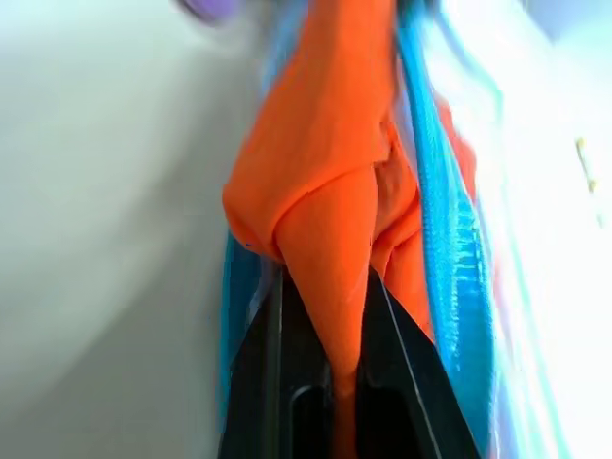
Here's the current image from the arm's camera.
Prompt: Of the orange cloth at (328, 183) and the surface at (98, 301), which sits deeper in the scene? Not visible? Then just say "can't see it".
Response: The surface at (98, 301)

